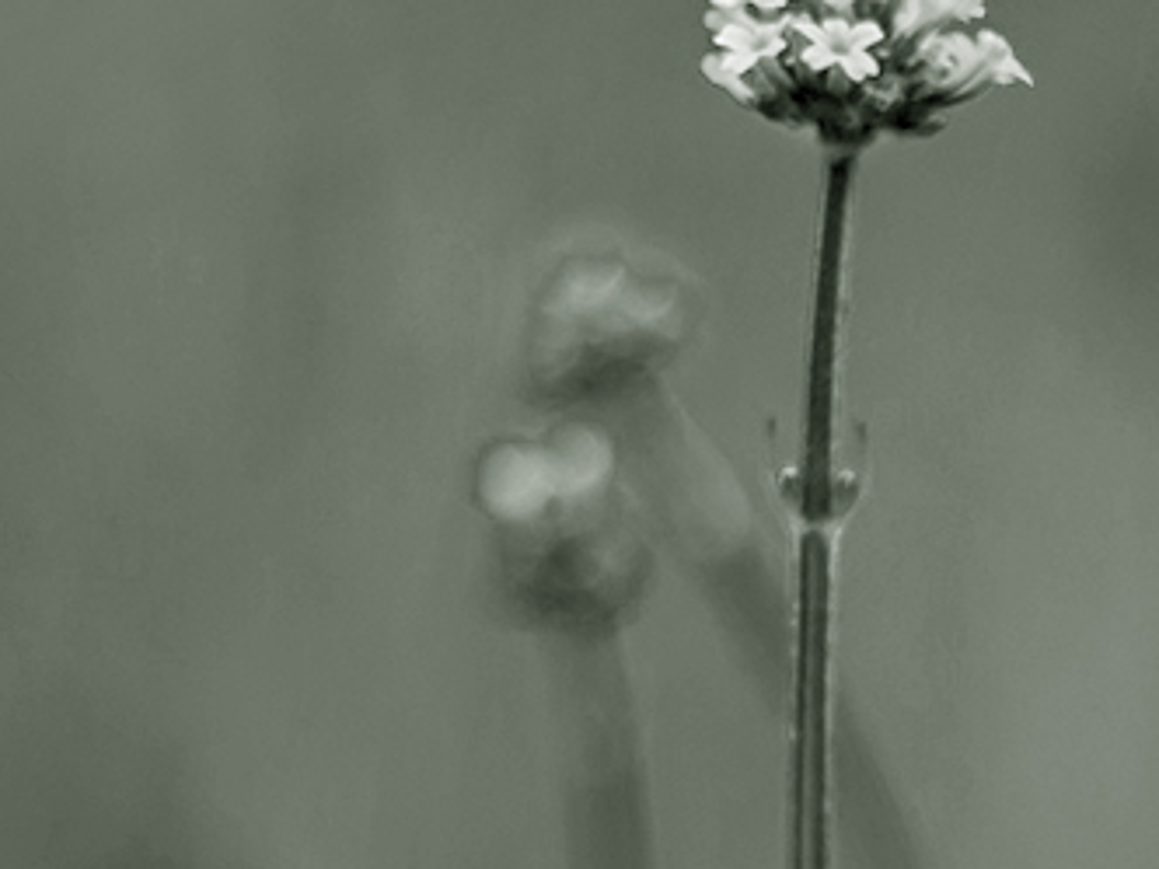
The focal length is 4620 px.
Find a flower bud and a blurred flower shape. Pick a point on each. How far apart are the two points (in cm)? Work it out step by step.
Flower bud: pixel (560, 528), depth ≈ 38.9 cm
Blurred flower shape: pixel (857, 29), depth ≈ 32.5 cm
Gap in the image plane ≈ 3.9 cm
Depth gap = 38.9 − 32.5 = 6.4 cm
Distance = √(gap in the image plane² + depth gap²) = √(3.9² + 6.4²) = 7.5 cm
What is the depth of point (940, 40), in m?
0.326
